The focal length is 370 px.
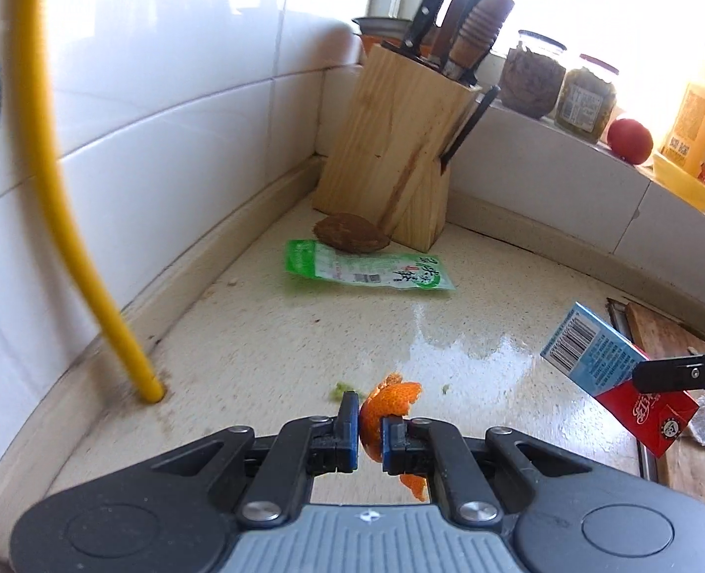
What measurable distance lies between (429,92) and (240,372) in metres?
0.297

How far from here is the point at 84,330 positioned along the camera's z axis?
205 millimetres

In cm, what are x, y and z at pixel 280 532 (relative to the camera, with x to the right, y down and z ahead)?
(-1.3, 4.1, 5.2)

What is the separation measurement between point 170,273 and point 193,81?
0.155 meters

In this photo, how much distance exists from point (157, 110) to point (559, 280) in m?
0.465

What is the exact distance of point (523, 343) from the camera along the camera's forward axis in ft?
1.076

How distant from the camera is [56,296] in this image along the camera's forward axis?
0.175 meters

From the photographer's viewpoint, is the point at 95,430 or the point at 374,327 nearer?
the point at 95,430

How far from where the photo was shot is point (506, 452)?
0.264ft

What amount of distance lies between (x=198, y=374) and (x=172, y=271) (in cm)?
8.9

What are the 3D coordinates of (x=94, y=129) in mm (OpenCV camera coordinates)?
(-153, -96, 167)

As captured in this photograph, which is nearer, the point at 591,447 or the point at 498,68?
the point at 591,447

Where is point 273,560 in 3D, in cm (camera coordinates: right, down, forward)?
(-1.3, 4.1, 4.4)

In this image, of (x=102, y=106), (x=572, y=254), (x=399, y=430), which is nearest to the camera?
(x=399, y=430)

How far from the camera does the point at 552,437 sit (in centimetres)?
24.8

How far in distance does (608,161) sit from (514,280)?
0.206 m

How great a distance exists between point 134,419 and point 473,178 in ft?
1.485

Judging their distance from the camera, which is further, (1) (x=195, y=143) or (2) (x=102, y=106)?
(1) (x=195, y=143)

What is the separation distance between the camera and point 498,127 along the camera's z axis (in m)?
0.405

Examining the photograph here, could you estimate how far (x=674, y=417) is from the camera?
138 millimetres

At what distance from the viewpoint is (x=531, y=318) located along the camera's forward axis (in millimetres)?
359

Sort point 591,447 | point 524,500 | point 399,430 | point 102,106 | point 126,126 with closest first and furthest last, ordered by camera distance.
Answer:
point 524,500
point 399,430
point 102,106
point 126,126
point 591,447

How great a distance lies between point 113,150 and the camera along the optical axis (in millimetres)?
189
